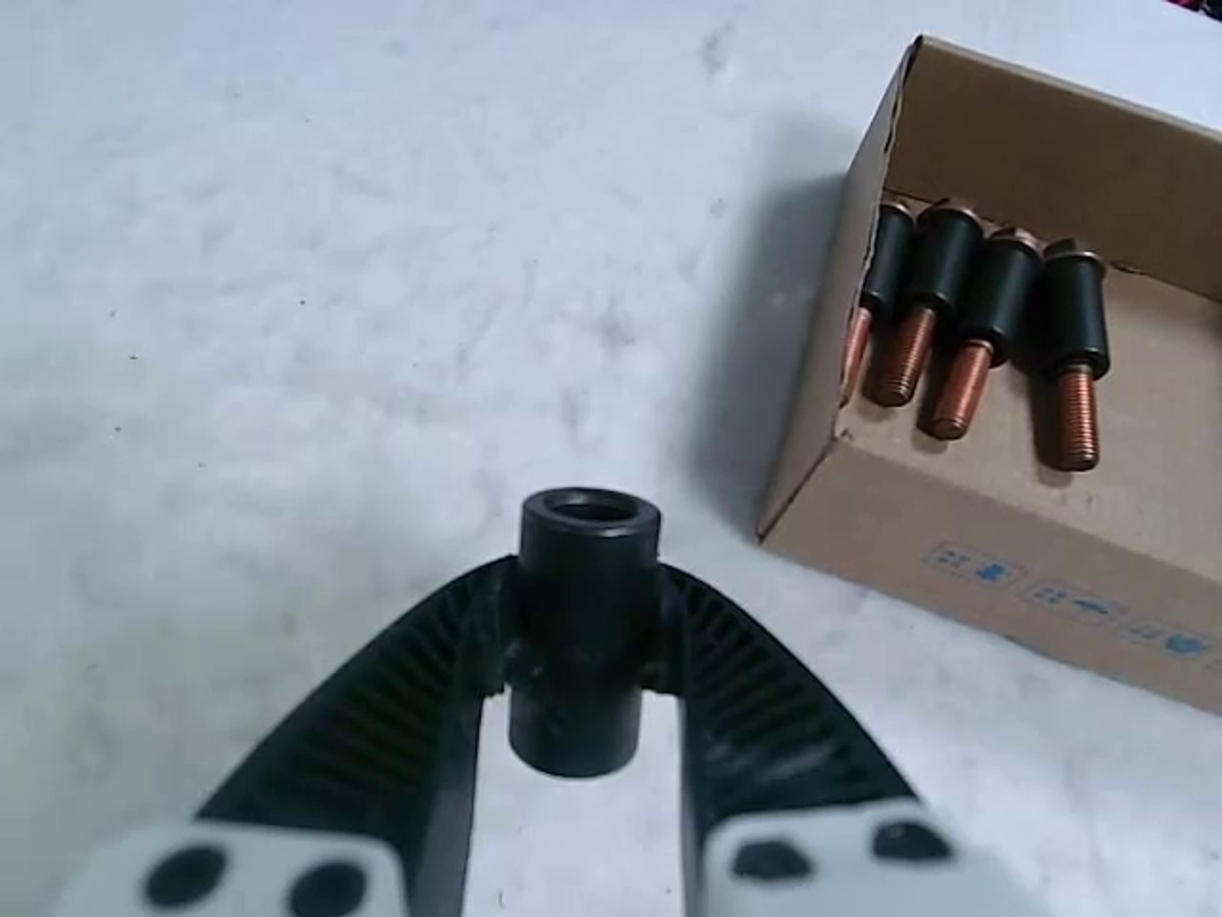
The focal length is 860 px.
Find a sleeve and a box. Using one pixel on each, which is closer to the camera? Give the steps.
Sleeve: pixel (589, 545), depth ≈ 12.1 cm
Box: pixel (993, 545), depth ≈ 18.0 cm
Compare the depths: 12.1 < 18.0
Answer: sleeve
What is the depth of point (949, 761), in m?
0.19
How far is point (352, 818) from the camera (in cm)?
8.0
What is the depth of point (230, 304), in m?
0.23
